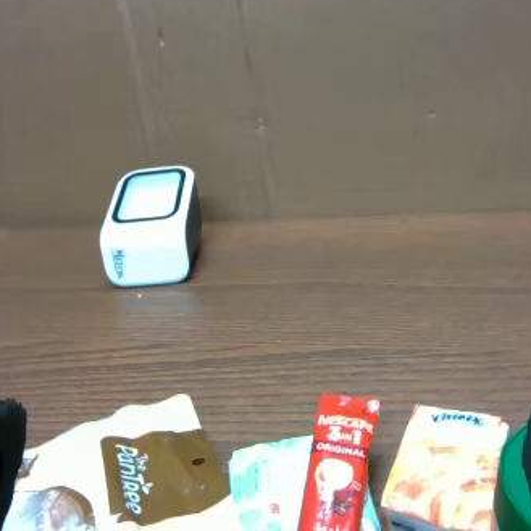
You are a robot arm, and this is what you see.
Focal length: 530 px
Prompt: Give the two-axis move, ignoring depth, that centers the gripper on the mint-green packet. A rough figure will do.
Response: Translate 0.00 metres to the left and 0.16 metres down.

Prompt: what's the forward distance to the mint-green packet from the fingertips along the gripper's axis
A rough figure will do.
Response: Estimated 0.14 metres.

